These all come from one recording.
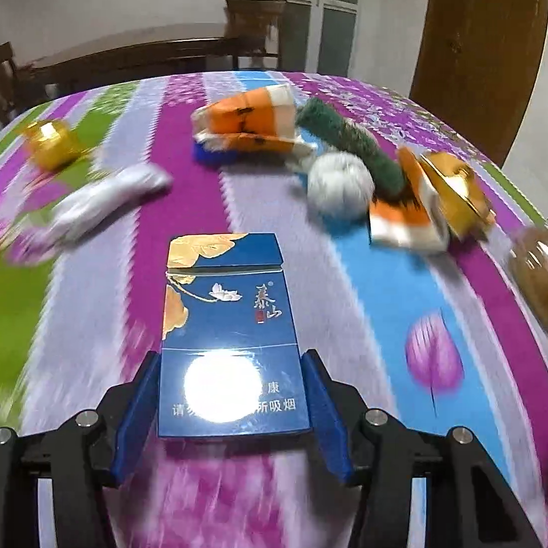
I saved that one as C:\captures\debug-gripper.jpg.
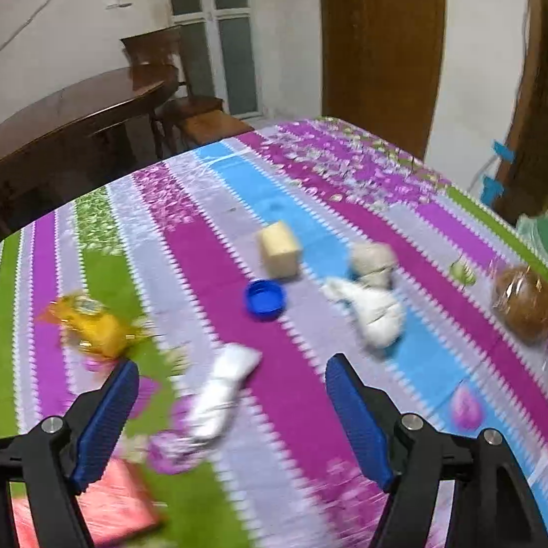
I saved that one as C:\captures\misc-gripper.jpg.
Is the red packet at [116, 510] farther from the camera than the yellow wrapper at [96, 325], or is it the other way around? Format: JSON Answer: {"result": "yellow wrapper"}
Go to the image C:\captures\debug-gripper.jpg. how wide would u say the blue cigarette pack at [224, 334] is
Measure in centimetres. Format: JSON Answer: {"result_cm": 5.2}
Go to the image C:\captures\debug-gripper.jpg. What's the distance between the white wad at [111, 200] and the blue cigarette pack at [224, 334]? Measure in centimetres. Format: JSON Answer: {"result_cm": 12.1}
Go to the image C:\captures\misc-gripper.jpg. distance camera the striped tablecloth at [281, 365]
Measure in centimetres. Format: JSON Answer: {"result_cm": 24.7}
